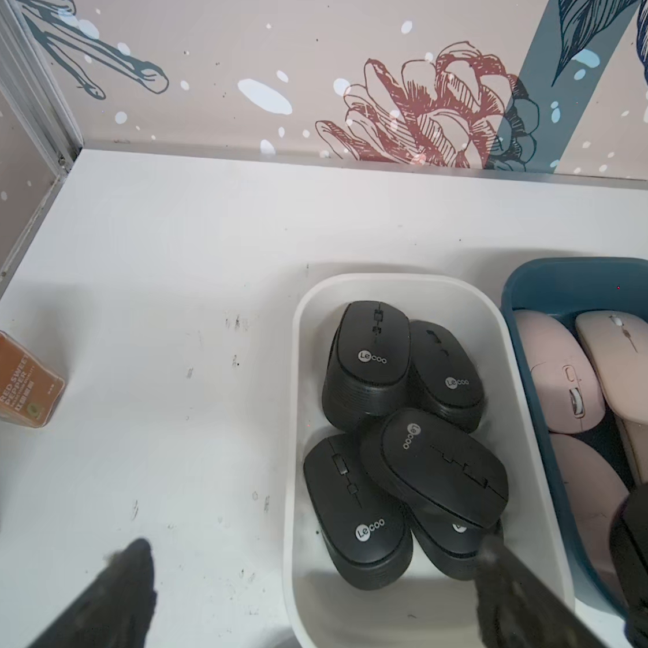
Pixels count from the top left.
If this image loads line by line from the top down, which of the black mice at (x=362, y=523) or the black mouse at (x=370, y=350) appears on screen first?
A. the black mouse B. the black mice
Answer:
A
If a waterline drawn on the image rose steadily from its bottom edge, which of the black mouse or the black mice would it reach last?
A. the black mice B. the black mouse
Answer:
B
